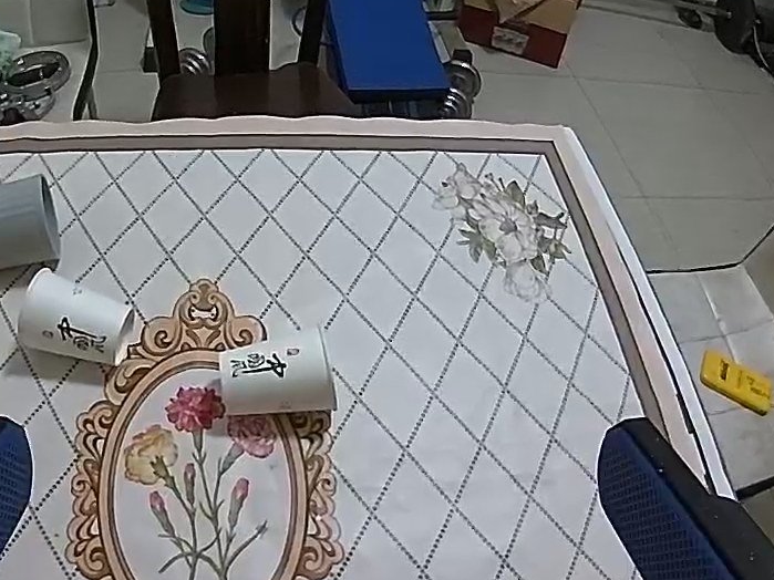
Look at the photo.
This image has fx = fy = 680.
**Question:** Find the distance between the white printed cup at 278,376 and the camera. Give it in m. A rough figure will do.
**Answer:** 0.52

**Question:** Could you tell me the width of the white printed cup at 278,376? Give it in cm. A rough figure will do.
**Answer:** 6

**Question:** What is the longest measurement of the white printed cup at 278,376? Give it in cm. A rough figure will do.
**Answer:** 9

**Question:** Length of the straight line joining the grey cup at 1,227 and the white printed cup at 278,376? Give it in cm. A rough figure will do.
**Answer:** 29

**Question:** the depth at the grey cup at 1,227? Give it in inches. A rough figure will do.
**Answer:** 23

